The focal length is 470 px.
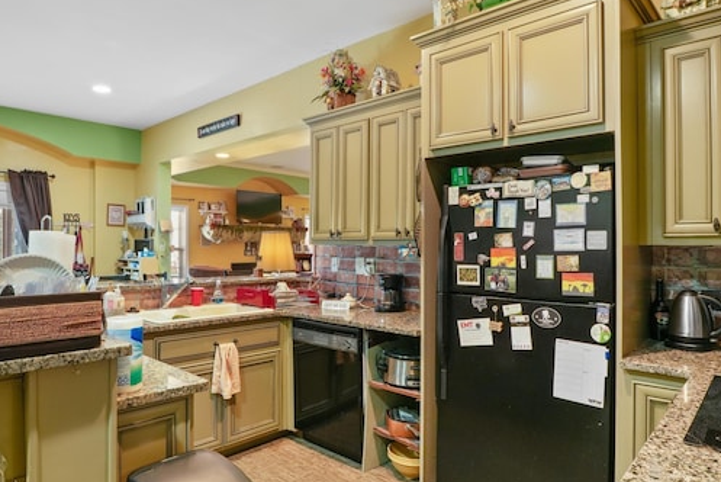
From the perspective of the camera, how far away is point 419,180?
104 inches

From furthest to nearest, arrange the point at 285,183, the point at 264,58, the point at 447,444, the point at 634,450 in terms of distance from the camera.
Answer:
the point at 285,183
the point at 264,58
the point at 447,444
the point at 634,450

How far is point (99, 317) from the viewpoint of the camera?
139 cm

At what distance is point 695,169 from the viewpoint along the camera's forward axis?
2087 millimetres

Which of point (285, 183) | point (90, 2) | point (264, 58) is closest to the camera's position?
point (90, 2)

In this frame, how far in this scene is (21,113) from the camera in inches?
201

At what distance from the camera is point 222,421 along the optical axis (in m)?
2.94

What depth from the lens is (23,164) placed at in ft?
17.9

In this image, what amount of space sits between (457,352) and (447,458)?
577 mm

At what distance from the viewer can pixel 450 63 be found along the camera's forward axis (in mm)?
2479

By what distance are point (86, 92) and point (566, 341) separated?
4.85 meters

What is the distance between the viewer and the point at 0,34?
3429mm

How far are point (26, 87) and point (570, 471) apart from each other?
5412 mm

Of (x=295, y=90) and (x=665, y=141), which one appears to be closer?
(x=665, y=141)

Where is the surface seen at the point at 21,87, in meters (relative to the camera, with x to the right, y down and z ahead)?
(-3.29, -1.48, 4.49)

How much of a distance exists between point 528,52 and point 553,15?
0.56 ft

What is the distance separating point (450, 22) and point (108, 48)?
2.76m

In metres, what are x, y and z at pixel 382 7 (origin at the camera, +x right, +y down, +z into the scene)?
(0.14, -1.52, 3.19)

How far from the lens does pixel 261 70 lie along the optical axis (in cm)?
418

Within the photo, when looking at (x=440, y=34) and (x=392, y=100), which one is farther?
(x=392, y=100)

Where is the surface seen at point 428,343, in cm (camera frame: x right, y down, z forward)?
(36, 54, 250)

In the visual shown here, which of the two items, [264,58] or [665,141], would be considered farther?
[264,58]

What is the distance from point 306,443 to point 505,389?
5.17ft
